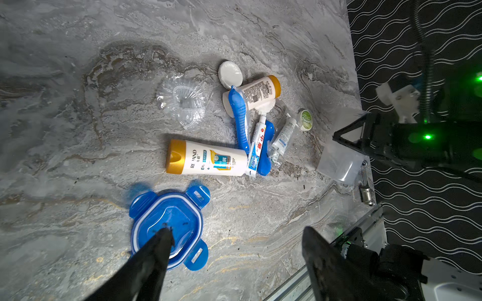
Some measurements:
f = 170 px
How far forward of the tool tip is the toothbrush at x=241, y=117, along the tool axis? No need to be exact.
Roughly 19 cm.

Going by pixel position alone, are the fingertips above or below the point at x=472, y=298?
Above.

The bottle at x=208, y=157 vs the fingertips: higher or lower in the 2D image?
Higher.

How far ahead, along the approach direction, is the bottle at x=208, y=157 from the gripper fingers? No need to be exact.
Roughly 14 cm.

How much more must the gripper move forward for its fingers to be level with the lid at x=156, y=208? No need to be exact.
Roughly 9 cm.

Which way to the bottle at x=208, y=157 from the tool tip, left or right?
Left.

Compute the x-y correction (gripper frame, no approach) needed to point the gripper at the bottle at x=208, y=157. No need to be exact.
4 cm left / 4 cm down.

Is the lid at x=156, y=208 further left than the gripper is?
Yes.

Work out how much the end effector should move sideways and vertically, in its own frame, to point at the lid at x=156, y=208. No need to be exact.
10 cm left / 7 cm down.

